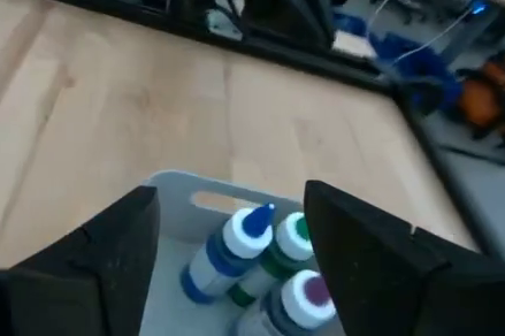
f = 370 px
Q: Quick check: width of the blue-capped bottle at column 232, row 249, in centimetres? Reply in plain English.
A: To grasp the blue-capped bottle at column 232, row 249, the gripper must open about 3.0 centimetres.
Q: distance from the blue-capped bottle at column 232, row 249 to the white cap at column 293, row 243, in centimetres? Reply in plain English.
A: A string stretched from the blue-capped bottle at column 232, row 249 to the white cap at column 293, row 243 would measure 3.6 centimetres.
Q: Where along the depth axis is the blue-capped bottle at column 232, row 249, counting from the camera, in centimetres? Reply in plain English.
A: Along the camera's viewing axis, the blue-capped bottle at column 232, row 249 is 21.9 centimetres out.
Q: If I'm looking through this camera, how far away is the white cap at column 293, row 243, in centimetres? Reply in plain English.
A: From the viewpoint of this photo, the white cap at column 293, row 243 is 22.0 centimetres away.
